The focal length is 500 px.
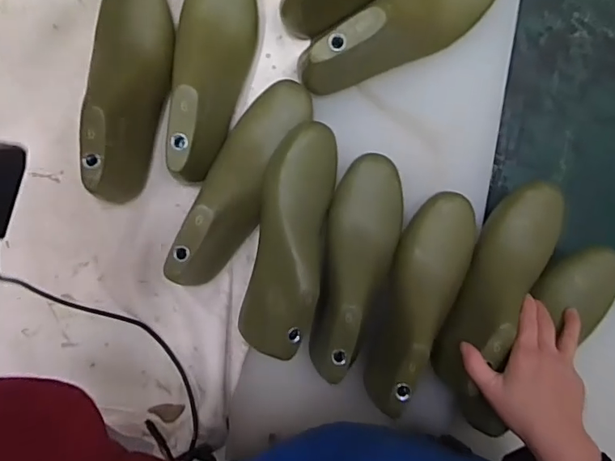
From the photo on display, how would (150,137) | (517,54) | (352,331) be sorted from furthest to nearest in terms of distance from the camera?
(517,54), (150,137), (352,331)

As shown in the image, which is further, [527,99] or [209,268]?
[527,99]

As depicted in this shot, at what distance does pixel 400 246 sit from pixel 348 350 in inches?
4.93

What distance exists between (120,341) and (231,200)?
0.21m

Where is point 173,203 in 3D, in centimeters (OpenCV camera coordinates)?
(-14.5, -2.9, 54.8)

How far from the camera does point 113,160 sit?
483 mm

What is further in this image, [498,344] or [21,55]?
[21,55]

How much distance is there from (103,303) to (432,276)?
0.35 meters

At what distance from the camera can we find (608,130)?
1.970 ft

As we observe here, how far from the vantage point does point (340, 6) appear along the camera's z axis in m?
0.50

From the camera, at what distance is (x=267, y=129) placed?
1.685ft

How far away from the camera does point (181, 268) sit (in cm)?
47.8

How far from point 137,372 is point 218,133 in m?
0.27

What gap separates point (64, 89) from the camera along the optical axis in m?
0.54

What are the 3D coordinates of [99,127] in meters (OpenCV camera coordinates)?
(-0.191, -0.095, 0.465)

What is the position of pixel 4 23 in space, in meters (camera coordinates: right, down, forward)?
(-0.322, -0.220, 0.536)

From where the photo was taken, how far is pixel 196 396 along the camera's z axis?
1.775 feet

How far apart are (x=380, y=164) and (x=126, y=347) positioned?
0.34m

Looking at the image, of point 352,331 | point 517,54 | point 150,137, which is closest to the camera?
point 352,331

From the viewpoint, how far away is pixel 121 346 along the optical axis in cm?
54.9

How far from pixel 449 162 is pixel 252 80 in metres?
0.23

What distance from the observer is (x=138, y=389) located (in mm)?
553
